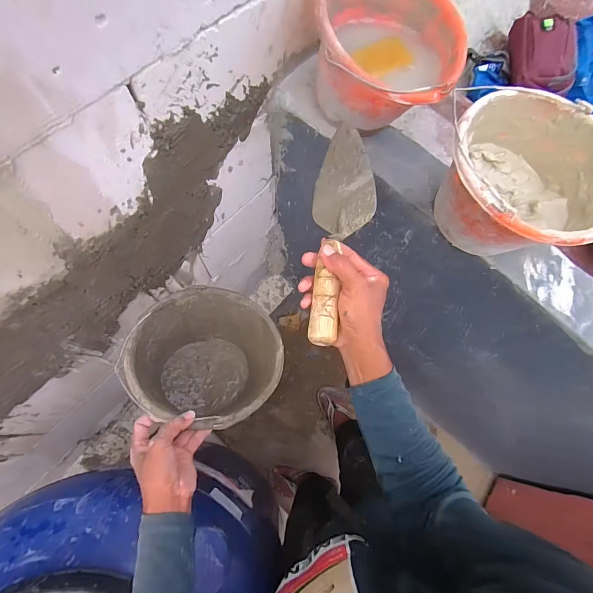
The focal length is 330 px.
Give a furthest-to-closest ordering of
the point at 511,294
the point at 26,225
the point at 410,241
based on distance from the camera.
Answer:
the point at 410,241
the point at 511,294
the point at 26,225

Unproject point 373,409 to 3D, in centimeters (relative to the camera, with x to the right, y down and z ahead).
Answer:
(8.9, 13.0, 38.9)

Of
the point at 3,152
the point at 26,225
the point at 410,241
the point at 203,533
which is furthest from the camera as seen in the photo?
the point at 410,241

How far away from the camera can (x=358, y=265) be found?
40.9 cm

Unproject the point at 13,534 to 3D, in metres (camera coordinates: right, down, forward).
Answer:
(-0.445, 0.373, 0.532)

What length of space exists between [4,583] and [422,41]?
105.8cm

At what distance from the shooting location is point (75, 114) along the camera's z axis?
362 mm

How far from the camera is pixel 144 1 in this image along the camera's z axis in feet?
1.106

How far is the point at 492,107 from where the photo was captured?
48.0 centimetres

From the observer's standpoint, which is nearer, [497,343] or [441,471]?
[441,471]

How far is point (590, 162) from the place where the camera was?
48.6 centimetres

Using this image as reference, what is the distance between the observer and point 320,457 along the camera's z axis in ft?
4.403

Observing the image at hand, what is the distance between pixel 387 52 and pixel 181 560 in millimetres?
776

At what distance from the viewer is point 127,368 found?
514mm

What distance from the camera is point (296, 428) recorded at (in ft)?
4.541

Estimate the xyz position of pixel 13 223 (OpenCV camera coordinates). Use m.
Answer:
(-0.338, -0.087, 0.389)

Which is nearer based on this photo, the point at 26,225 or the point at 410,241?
the point at 26,225

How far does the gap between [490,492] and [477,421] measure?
1.458 feet

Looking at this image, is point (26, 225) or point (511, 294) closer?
point (26, 225)

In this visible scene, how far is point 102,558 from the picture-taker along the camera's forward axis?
1.684ft

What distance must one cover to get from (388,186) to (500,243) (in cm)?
21.3

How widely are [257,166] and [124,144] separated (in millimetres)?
332

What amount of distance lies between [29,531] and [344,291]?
0.628 m
